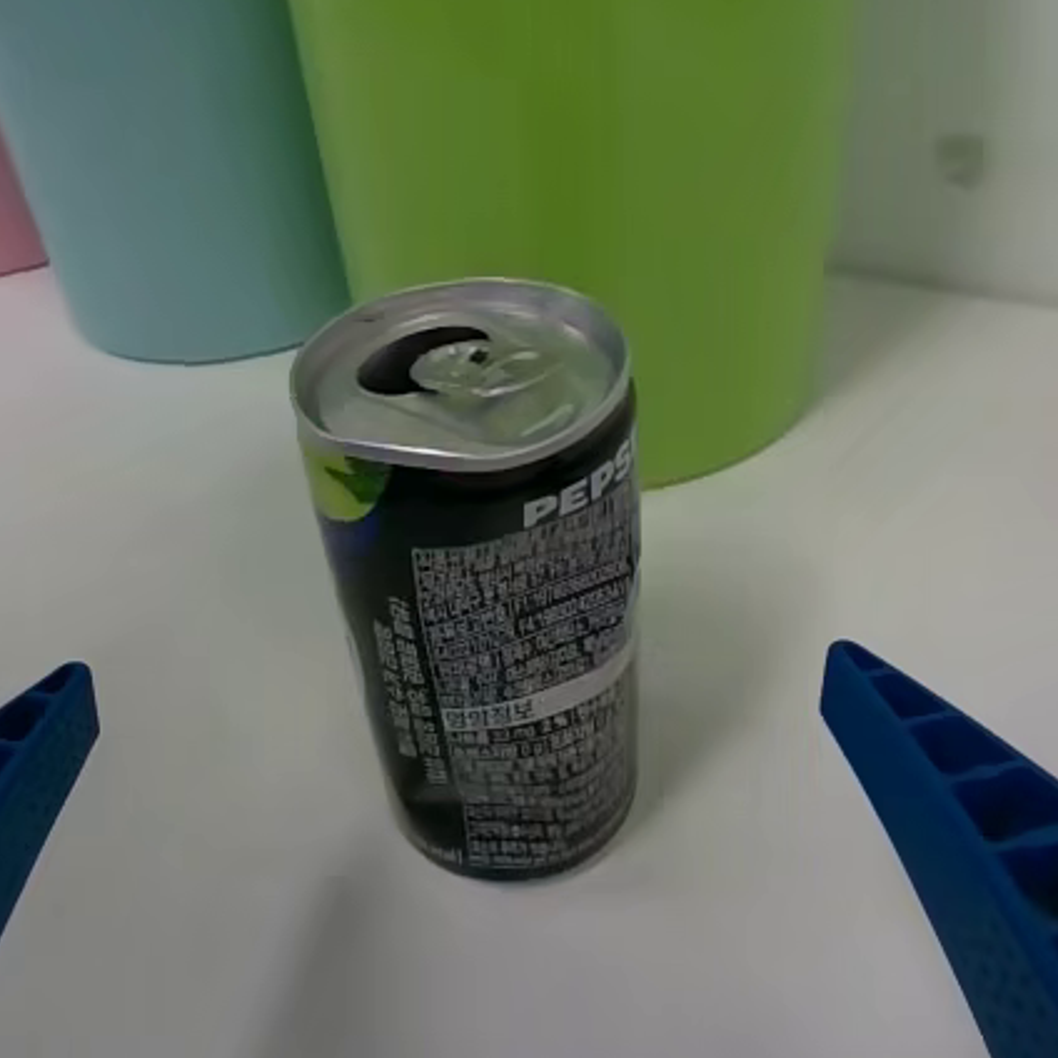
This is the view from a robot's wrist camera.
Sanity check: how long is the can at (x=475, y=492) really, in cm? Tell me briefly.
A ruler laid along the can at (x=475, y=492) would read about 11.0 centimeters.

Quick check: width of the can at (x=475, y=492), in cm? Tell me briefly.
From the image, the width of the can at (x=475, y=492) is estimated at 4.7 centimeters.

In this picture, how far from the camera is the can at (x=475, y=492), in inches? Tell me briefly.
Along the camera's viewing axis, the can at (x=475, y=492) is 5.2 inches out.

